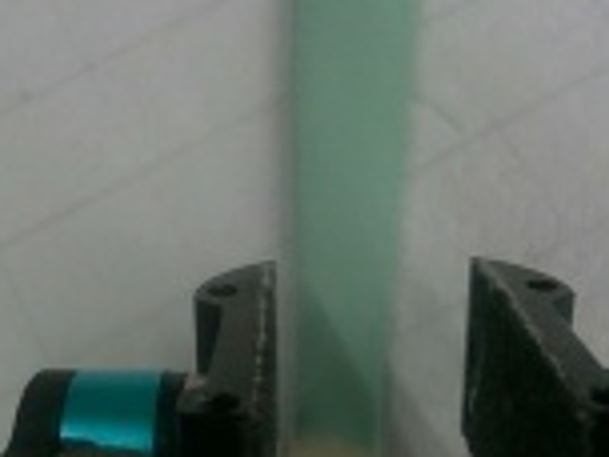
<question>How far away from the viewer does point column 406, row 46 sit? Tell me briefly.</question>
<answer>5.2 inches or so.</answer>
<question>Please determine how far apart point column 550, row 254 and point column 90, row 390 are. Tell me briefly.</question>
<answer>Estimated: 2.7 inches.</answer>
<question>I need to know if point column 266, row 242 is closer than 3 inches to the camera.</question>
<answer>no</answer>
